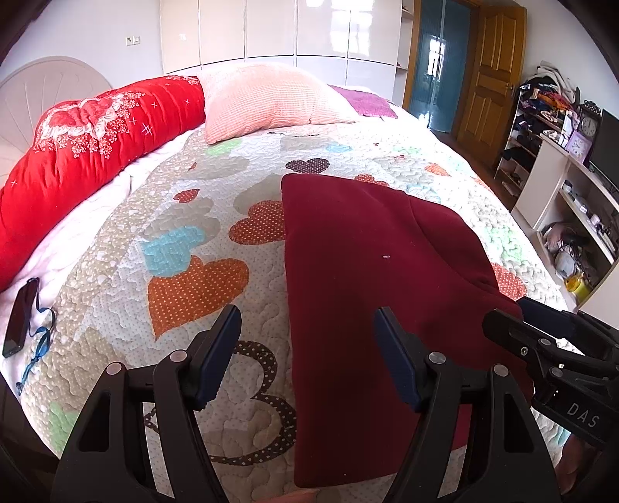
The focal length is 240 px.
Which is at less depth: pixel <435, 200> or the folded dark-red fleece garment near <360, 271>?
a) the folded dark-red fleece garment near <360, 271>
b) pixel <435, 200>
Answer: a) the folded dark-red fleece garment near <360, 271>
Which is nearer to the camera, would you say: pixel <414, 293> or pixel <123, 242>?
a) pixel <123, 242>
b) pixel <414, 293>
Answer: b) pixel <414, 293>
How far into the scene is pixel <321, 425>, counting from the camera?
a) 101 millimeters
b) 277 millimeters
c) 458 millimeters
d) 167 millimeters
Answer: a) 101 millimeters
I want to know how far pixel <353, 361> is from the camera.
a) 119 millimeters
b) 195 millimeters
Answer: a) 119 millimeters
